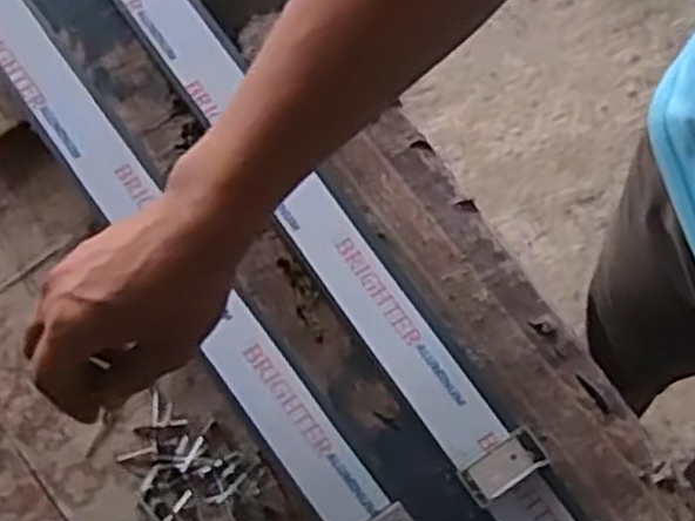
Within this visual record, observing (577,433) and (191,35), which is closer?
(577,433)

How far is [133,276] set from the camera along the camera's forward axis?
0.468 m

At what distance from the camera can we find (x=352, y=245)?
1.948 ft

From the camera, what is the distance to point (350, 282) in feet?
1.928

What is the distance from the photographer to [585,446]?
1.847ft

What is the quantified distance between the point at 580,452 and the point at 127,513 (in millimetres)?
286

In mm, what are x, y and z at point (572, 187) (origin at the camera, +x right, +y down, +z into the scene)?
(360, -116, 1444)

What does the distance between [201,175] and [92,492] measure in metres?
0.231

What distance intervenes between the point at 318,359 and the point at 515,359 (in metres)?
0.129

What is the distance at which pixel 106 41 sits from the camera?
68.5 centimetres

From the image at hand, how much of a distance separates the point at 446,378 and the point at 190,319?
16.6 cm

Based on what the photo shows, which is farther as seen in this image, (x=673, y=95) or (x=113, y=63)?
(x=113, y=63)

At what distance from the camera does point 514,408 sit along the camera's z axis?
576 millimetres

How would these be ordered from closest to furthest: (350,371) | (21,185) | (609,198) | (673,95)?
(673,95)
(350,371)
(21,185)
(609,198)

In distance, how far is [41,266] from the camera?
62.6 cm

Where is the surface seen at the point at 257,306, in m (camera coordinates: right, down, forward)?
(-0.059, 0.031, 0.607)

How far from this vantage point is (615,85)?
152.1cm

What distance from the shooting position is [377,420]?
576mm

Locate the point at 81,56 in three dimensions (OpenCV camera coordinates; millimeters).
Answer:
(-191, -146, 681)

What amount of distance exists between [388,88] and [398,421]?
8.93 inches

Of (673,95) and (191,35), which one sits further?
(191,35)

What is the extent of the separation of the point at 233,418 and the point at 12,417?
0.464ft

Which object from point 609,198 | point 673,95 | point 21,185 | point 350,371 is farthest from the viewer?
point 609,198
